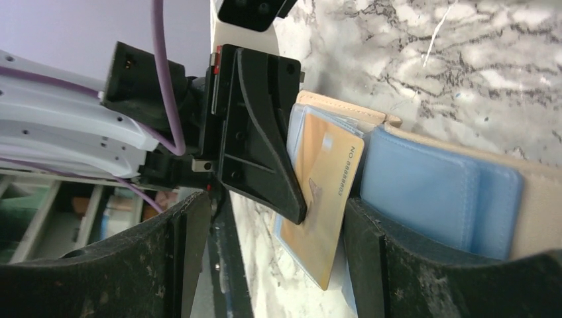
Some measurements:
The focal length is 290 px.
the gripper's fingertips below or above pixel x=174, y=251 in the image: above
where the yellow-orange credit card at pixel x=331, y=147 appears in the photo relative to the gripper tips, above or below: above
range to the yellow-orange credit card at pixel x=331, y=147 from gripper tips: 0.04 m
